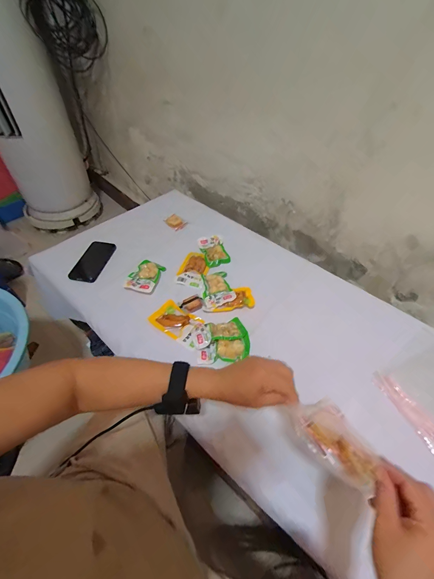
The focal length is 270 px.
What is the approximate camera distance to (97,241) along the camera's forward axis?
0.828m

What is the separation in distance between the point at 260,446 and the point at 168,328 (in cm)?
31.3

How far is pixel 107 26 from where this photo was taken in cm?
115.1

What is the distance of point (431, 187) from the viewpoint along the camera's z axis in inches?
26.75

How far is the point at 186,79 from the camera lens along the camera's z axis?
101.6cm

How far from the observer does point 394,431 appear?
538mm

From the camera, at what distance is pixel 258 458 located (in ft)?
1.589

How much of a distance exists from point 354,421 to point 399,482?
31.0 cm

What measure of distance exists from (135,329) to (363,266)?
76.1 cm

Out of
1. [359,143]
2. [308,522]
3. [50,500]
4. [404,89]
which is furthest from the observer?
[359,143]

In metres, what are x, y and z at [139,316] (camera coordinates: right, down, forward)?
(-0.209, 0.072, 0.728)

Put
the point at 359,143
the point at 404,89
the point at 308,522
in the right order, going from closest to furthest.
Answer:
the point at 308,522 → the point at 404,89 → the point at 359,143

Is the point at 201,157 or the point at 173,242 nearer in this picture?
the point at 173,242

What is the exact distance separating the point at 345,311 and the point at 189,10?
1001mm

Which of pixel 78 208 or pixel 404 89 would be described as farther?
pixel 78 208

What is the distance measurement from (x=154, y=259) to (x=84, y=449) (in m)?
0.503

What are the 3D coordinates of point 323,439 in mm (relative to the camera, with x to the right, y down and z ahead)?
(163, 229, 413)

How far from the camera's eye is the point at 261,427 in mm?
503

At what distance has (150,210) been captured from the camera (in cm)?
97.0

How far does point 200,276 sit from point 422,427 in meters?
0.591

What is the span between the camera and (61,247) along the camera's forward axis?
2.755ft

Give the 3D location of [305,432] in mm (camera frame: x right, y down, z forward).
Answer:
(140, 226, 427)

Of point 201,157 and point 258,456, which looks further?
point 201,157
